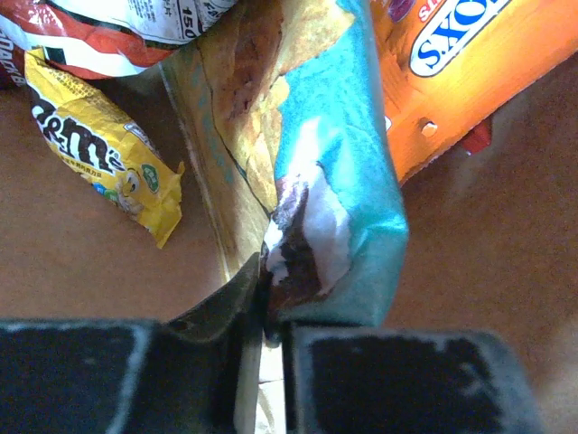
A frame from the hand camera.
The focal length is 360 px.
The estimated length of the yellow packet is 114 millimetres.
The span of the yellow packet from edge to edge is 46 millimetres.
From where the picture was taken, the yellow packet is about 199 millimetres away.
